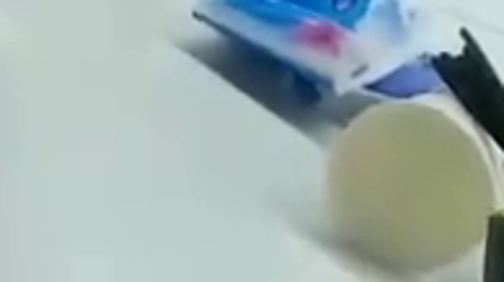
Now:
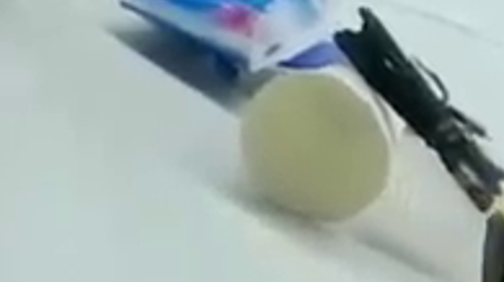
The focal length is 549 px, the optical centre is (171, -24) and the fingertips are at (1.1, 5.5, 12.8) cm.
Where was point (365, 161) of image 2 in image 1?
[467, 205]
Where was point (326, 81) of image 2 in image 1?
[428, 113]
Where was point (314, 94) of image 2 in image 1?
[414, 128]
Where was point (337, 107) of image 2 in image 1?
[440, 143]
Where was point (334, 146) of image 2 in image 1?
[434, 186]
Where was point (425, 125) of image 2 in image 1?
out of view
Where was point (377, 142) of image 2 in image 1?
[482, 184]
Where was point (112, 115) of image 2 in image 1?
[181, 138]
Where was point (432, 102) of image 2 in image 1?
out of view
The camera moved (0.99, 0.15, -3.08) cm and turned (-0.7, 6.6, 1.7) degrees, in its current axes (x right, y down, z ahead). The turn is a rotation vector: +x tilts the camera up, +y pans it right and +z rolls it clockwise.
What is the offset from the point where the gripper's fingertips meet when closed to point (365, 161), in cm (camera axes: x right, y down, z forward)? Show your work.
In image 1: (467, 205)
Lens distortion: too large to triangulate
Depth by eye: about 21.7 cm
Right of the camera: about 8.4 cm
Down from the camera: about 8.0 cm
Offset = (right, down, depth) - fingertips = (8.4, 8.0, 21.7) - (1.1, 5.5, 12.8) = (7.3, 2.5, 8.9) cm
Between the fingers? no
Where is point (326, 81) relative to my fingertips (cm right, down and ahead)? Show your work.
In image 1: (428, 113)
Lens distortion: too large to triangulate
Depth by eye: about 22.6 cm
Right of the camera: about 6.7 cm
Down from the camera: about 4.5 cm
Offset = (right, down, depth) - fingertips = (6.7, 4.5, 22.6) - (1.1, 5.5, 12.8) = (5.6, -1.0, 9.8) cm
Between the fingers? no
